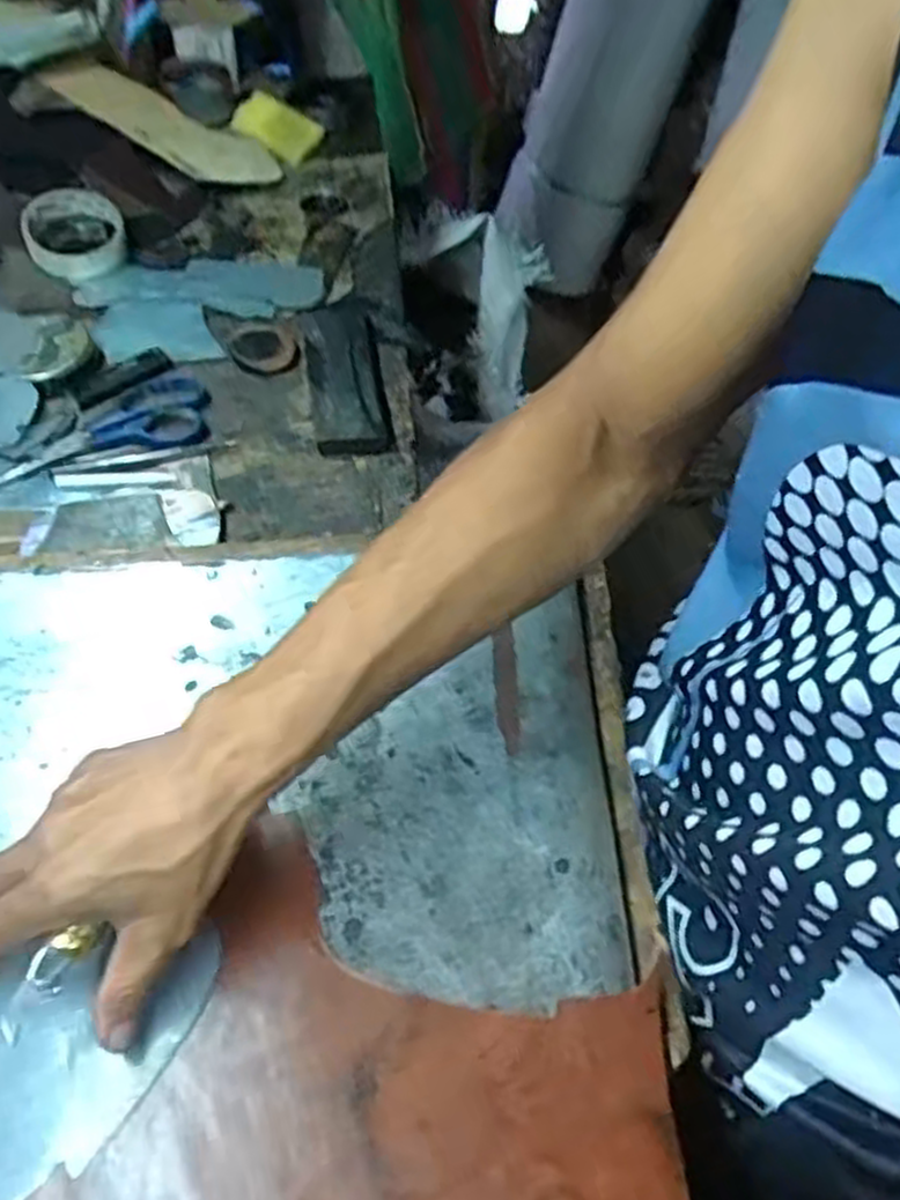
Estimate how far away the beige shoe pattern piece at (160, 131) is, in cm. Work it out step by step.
Edges: (48, 70), (275, 183)
Real span ≈ 25.1 cm
Span in the image = √((275 - 48)² + (183 - 70)²) = 254 px
Focal length ≈ 900 px
Depth = focal length · real span / span in the image = 900 · 25.1 / 254 = 88.9 cm
